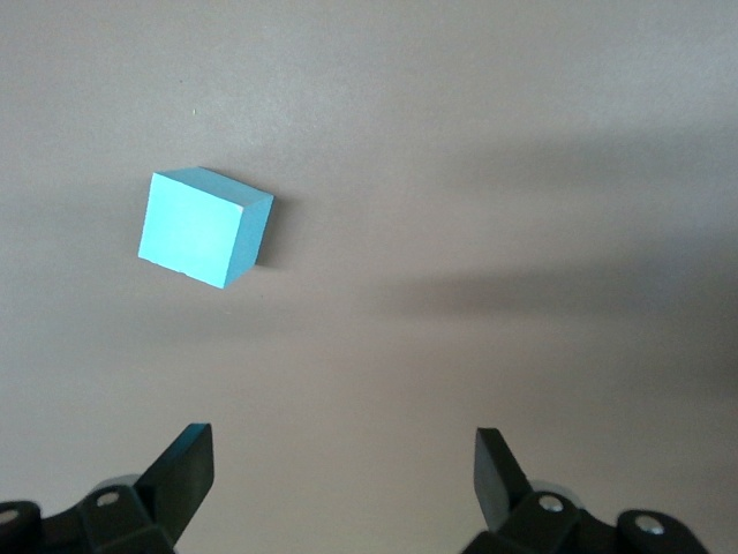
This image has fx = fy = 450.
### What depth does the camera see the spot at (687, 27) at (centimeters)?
27.4

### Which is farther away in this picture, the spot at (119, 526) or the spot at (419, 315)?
spot at (419, 315)

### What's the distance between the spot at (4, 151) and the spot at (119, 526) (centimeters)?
37.8

